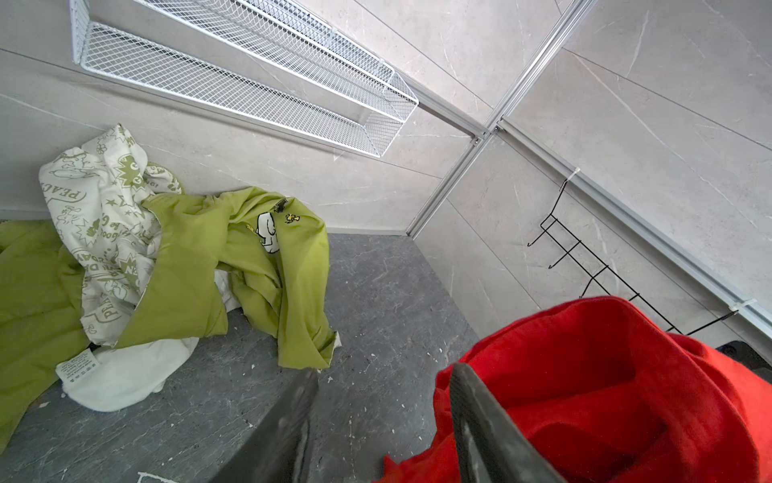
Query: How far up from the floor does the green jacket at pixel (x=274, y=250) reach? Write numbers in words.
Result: Fourteen centimetres
